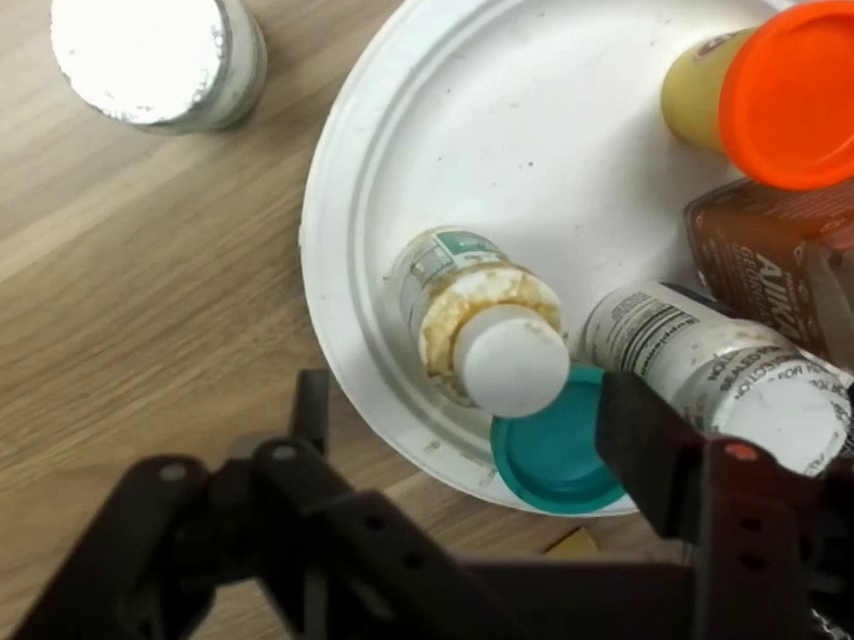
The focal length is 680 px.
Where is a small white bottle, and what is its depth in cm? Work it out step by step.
Pixel: (481, 309)
Edge pixels: (434, 383), (523, 268)
Size in the image = sqrt((523 - 434)^2 + (383 - 268)^2) = 145 px
True size: about 3.9 cm
Depth = focal length * true size / size in the image = 680 * 3.9 / 145 = 18.3 cm
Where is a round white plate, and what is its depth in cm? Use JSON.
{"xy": [498, 136], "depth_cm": 23.9}
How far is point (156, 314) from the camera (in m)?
0.260
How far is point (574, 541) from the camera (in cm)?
28.6
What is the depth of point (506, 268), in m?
0.179
